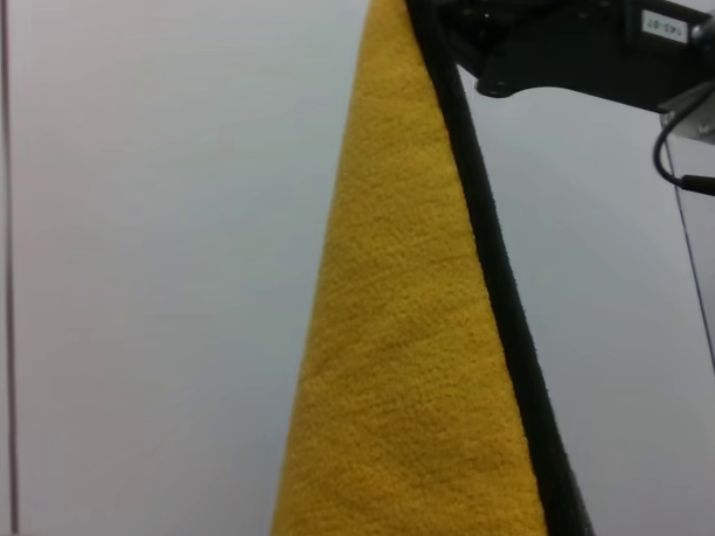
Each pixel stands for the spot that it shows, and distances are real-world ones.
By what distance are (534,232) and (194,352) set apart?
371mm

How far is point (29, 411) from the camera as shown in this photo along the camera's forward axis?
419 mm

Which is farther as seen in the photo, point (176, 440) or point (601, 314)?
point (601, 314)

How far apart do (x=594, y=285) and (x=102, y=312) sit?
48.7 centimetres

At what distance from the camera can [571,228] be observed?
733mm

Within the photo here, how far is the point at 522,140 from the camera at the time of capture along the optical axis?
728 mm

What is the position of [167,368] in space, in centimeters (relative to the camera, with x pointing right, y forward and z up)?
(-12.4, 46.6, -6.6)

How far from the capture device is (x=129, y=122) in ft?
1.639

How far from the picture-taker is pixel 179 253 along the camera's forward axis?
0.493 m

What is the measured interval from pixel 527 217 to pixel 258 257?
30.1 cm

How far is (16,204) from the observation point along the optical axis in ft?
1.463

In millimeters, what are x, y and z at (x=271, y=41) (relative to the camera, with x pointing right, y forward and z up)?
(-70, 582, 185)

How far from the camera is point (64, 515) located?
0.412m

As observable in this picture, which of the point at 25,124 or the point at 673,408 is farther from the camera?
the point at 673,408

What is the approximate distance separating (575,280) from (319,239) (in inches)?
11.64

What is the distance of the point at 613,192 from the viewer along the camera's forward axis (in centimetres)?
78.6

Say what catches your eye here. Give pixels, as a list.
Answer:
- thin black hem (504, 301)
